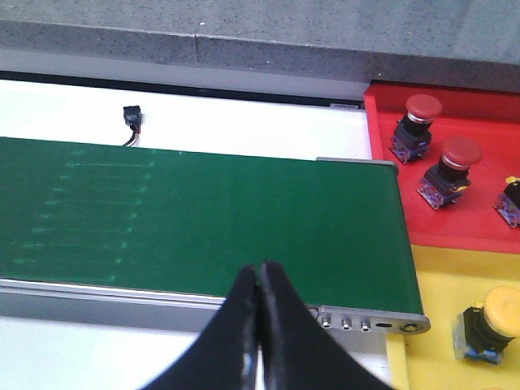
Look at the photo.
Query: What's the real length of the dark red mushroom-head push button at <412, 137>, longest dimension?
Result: 8.0 cm.
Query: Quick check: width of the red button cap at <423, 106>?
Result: 3.6 cm.
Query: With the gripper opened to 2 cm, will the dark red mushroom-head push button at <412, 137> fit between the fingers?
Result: Nope.
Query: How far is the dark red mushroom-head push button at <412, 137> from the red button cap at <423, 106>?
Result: 3.9 cm.
